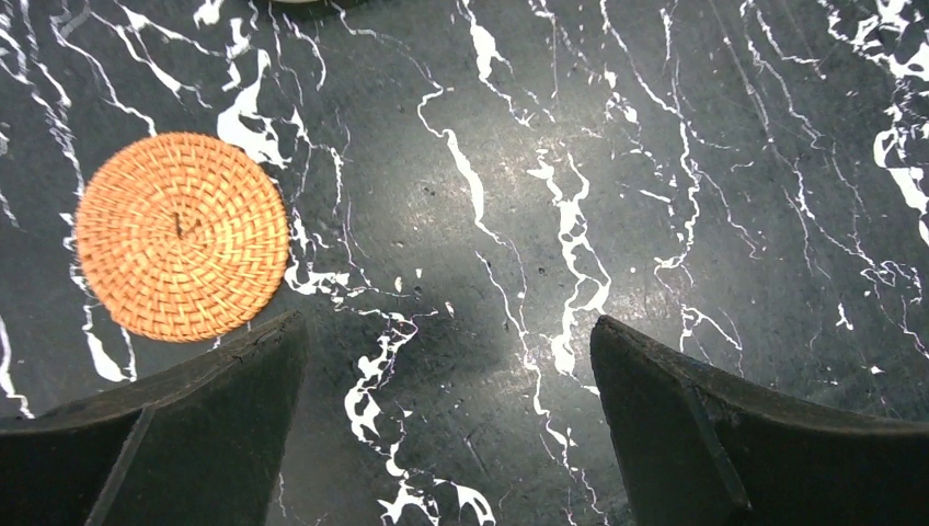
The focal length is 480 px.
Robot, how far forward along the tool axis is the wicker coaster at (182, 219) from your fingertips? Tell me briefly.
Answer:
The wicker coaster at (182, 219) is 0.079 metres ahead.
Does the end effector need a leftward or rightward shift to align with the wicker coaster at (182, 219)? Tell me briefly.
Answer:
Confirmed: left.
